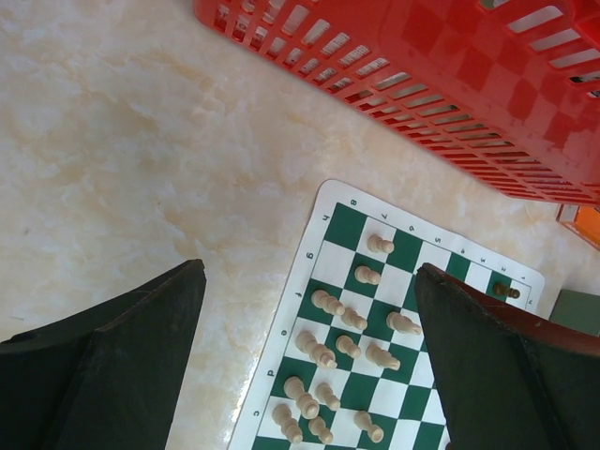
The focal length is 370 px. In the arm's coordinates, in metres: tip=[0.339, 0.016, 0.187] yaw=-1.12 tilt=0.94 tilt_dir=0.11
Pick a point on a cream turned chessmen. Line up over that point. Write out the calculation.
Cream turned chessmen: at (307, 344)
Where the gripper would land: (224, 247)
Error right in the image ≈ 0.069 m
Error up in the image ≈ -0.085 m
Image right, in the arm's axes = (cos(yaw), sin(yaw)) = (cos(-1.12), sin(-1.12)) = (0.436, -0.900)
Image up, in the arm's axes = (-sin(yaw), cos(yaw)) = (0.900, 0.436)
Move = error right × image right + error up × image up = 0.069 × (0.436, -0.900) + (-0.085) × (0.900, 0.436) = (-0.046, -0.099) m
Goal = tip + move = (0.339, 0.016) + (-0.046, -0.099) = (0.293, -0.083) m
Distance to move = √((-0.046)² + (-0.099)²) = 0.109 m
Lined up before the move (within 0.02 m)? 0.109 ≥ 0.02, so no
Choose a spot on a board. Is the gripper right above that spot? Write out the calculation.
Board: at (400, 398)
Where the gripper would land: (224, 247)
Error right in the image ≈ 0.184 m
Error up in the image ≈ -0.164 m
Image right, in the arm's axes = (cos(yaw), sin(yaw)) = (cos(-1.12), sin(-1.12)) = (0.436, -0.900)
Image up, in the arm's axes = (-sin(yaw), cos(yaw)) = (0.900, 0.436)
Move = error right × image right + error up × image up = 0.184 × (0.436, -0.900) + (-0.164) × (0.900, 0.436) = (-0.067, -0.237) m
Goal = tip + move = (0.339, 0.016) + (-0.067, -0.237) = (0.272, -0.221) m
Distance to move = √((-0.067)² + (-0.237)²) = 0.246 m
Lined up (within 0.02 m)? 0.246 ≥ 0.02, so no
